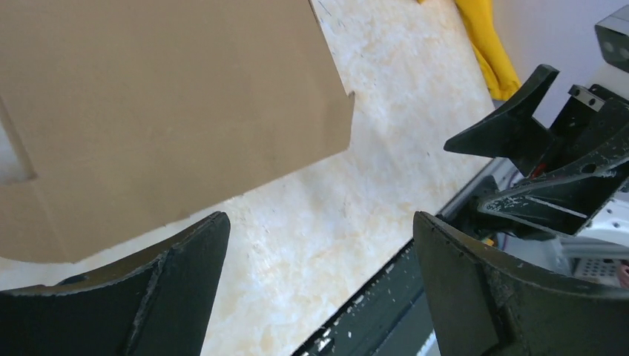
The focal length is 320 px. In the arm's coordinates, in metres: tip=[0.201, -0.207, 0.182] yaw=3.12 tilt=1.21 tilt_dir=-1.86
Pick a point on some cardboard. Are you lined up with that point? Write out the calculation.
Cardboard: pixel (188, 126)
Spot straight below the gripper: (211, 239)
Gap right in the picture ~ -0.042 m
Gap up in the picture ~ 0.077 m
Picture right, in the arm's axes = (cos(yaw), sin(yaw)) = (cos(3.12), sin(3.12)) = (-1.000, 0.022)
Picture up, in the arm's axes = (-sin(yaw), cos(yaw)) = (-0.022, -1.000)
Move = gap right * picture right + gap up * picture up = -0.042 * (-1.000, 0.022) + 0.077 * (-0.022, -1.000) = (0.040, -0.078) m
Goal = tip + move = (0.201, -0.207) + (0.040, -0.078) = (0.241, -0.285) m
Distance to move = sqrt(0.040**2 + (-0.078)**2) = 0.088 m
Lined up (within 0.02 m)? 0.088 >= 0.02, so no
